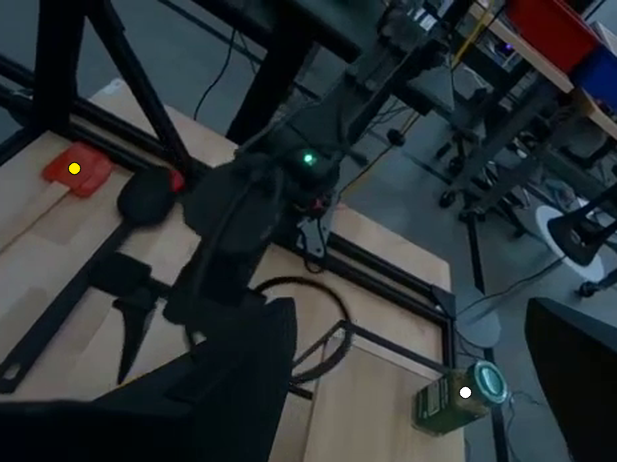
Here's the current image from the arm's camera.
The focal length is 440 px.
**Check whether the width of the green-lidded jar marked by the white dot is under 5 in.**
yes

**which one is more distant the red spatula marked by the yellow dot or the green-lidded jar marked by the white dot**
red spatula

